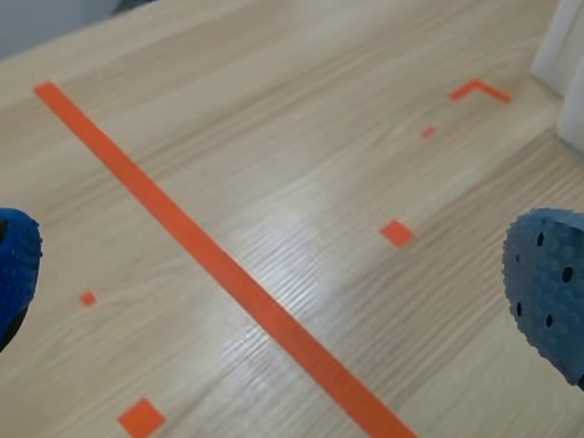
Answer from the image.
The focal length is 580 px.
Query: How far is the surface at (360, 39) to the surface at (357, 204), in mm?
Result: 235 millimetres
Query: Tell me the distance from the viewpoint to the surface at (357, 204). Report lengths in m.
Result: 0.442 metres
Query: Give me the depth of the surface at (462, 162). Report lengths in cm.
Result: 48.1 centimetres
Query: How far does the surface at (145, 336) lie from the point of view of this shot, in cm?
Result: 35.2 centimetres
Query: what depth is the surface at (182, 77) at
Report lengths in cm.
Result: 53.6 centimetres
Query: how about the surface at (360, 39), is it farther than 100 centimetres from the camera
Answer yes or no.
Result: No
